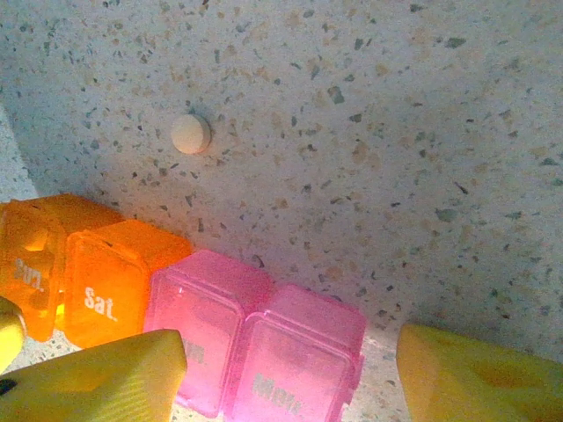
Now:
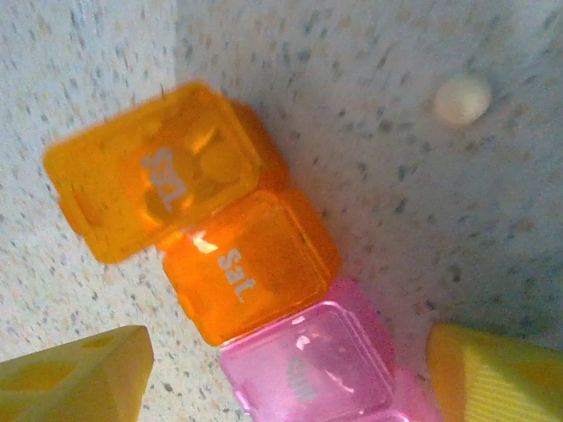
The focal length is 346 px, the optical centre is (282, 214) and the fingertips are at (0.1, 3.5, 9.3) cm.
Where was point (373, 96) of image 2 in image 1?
[146, 154]
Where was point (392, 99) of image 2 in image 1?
[158, 151]
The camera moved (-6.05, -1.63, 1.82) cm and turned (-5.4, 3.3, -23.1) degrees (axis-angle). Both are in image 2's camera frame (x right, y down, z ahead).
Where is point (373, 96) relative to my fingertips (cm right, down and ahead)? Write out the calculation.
Same point in image 1: (146, 154)
Lens distortion: small
With the camera's turn undone = (146, 154) rotated by (5.4, -3.3, 23.1) degrees = (162, 63)
Disparity in x = 162 - 373 = -211 px
Pixels from centre = 162 - 282 = -120 px
Depth = (focal length * move right - pixels from centre * move ahead) / disparity = (346 * (-6.05) - (-120) * 1.82) / (-211) = (-2093.3 - (-218.4)) / (-211) = -1874.9 / (-211) = 8.9 cm
Right of the camera = (x - centre x) * depth / focal length = (373 - 282) * 8.9 / 346 = 2.3 cm
Down from the camera = (y - centre y) * depth / focal length = (96 - 214) * 8.9 / 346 = -3.0 cm
From the fingertips = (right, down, depth) - fingertips = (2.3, -3.0, 8.9) - (0.1, 3.5, 9.3) = (2.2, -6.5, -0.4) cm
Between the fingers? no
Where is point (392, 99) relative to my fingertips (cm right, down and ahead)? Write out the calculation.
Same point in image 1: (158, 151)
Lens distortion: small
With the camera's turn undone = (158, 151) rotated by (5.4, -3.3, 23.1) degrees = (175, 65)
Disparity in x = 175 - 392 = -217 px
Pixels from centre = 175 - 282 = -107 px
Depth = (focal length * move right - pixels from centre * move ahead) / disparity = (346 * (-6.05) - (-107) * 1.82) / (-217) = (-2093.3 - (-194.74)) / (-217) = -1898.56 / (-217) = 8.7 cm
Right of the camera = (x - centre x) * depth / focal length = (392 - 282) * 8.7 / 346 = 2.8 cm
Down from the camera = (y - centre y) * depth / focal length = (99 - 214) * 8.7 / 346 = -2.9 cm
From the fingertips = (right, down, depth) - fingertips = (2.8, -2.9, 8.7) - (0.1, 3.5, 9.3) = (2.7, -6.4, -0.6) cm
Between the fingers? no
